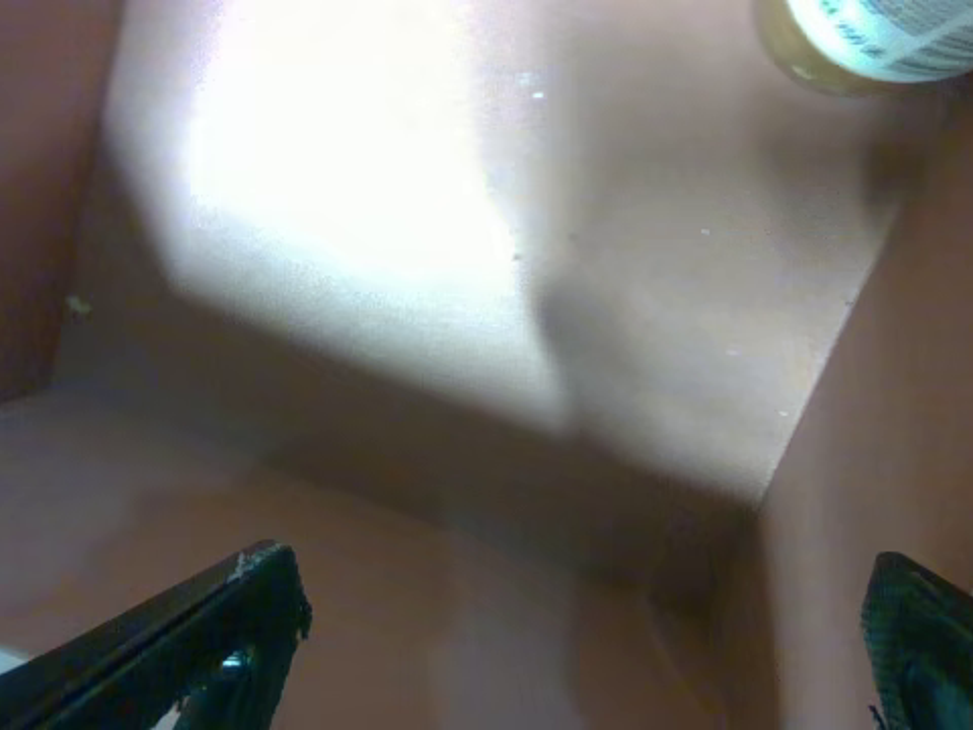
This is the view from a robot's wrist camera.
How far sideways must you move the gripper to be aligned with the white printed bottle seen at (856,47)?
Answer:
Right by 5.3 centimeters
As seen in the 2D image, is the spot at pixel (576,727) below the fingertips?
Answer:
Yes
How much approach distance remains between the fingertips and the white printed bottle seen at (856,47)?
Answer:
6.4 centimeters
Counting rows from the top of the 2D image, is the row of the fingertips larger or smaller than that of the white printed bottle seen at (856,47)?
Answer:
Larger
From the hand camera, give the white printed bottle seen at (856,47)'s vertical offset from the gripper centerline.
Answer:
Up by 7.4 centimeters
